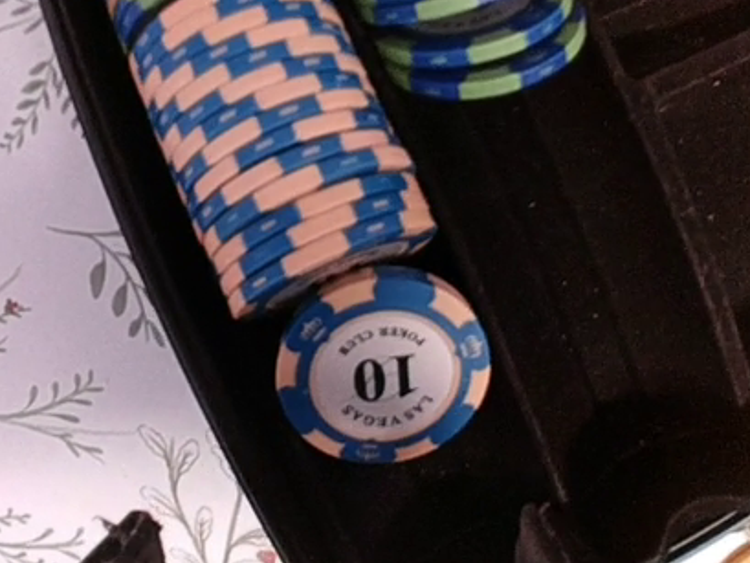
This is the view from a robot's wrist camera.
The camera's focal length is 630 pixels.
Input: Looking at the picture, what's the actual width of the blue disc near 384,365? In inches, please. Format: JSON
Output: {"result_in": 1.5}
